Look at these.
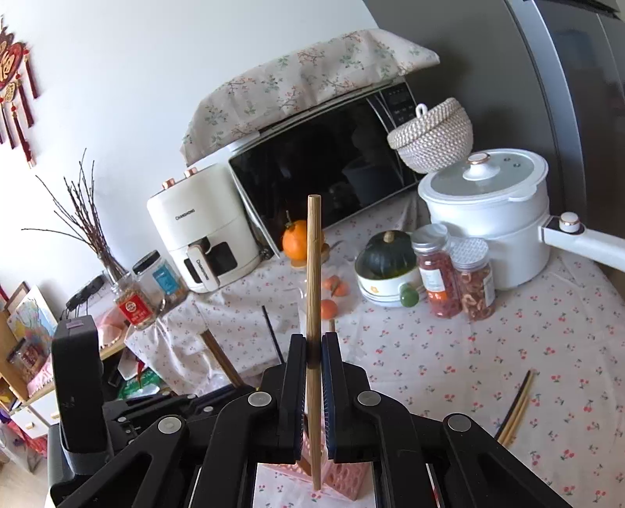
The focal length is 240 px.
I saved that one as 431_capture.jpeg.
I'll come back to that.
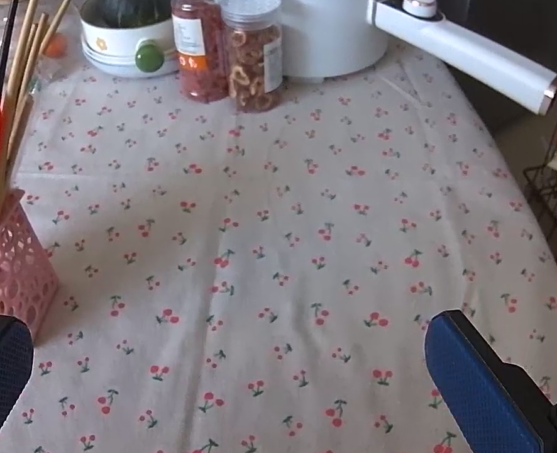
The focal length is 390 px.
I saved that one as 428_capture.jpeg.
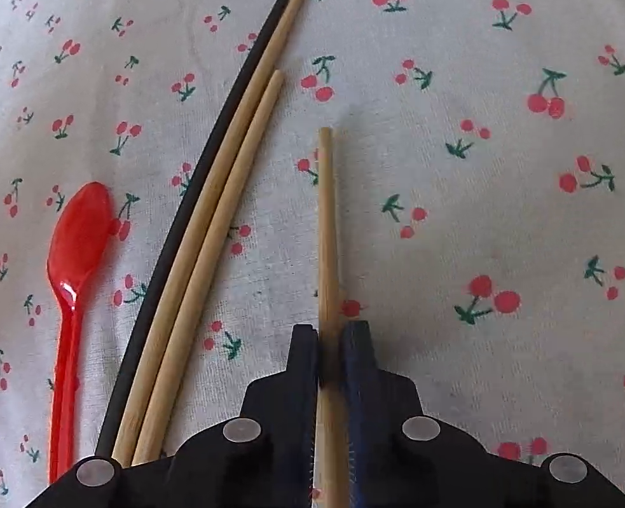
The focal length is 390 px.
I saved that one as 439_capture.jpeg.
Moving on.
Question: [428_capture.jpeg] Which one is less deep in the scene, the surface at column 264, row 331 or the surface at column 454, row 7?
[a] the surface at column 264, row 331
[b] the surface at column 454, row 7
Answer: a

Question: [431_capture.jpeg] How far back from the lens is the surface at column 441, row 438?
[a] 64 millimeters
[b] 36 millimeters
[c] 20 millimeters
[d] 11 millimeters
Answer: a

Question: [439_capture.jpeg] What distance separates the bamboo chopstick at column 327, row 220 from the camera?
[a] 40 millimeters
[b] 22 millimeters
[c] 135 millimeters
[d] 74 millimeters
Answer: c

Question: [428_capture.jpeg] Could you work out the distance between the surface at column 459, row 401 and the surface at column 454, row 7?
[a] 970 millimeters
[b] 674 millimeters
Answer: b

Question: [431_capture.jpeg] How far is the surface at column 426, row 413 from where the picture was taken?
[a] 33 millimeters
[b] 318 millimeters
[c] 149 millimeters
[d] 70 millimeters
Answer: b

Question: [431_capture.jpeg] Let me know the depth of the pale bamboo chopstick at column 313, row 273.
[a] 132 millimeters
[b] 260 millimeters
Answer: a

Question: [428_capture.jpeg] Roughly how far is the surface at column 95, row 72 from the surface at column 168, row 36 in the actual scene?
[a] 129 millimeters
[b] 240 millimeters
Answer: a

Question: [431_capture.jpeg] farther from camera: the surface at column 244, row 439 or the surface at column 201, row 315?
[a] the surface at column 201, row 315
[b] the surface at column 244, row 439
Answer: a

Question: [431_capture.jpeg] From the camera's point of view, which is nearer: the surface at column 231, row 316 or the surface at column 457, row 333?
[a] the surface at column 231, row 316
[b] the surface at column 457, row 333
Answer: b

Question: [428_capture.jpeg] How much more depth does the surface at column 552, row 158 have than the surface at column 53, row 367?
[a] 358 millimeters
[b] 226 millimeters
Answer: b

